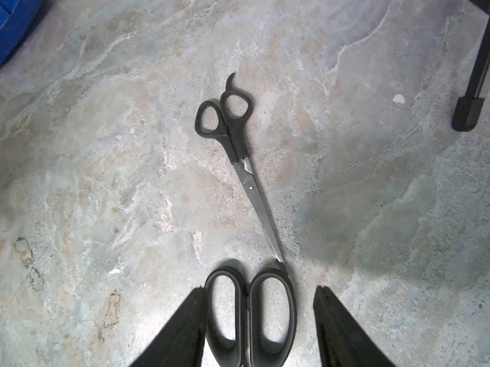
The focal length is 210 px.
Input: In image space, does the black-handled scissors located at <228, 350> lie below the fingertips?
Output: Yes.
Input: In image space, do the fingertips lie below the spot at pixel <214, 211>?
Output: Yes.
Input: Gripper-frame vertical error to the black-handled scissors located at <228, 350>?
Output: You'd move 86mm down.
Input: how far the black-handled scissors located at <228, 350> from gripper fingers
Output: It's 91mm.
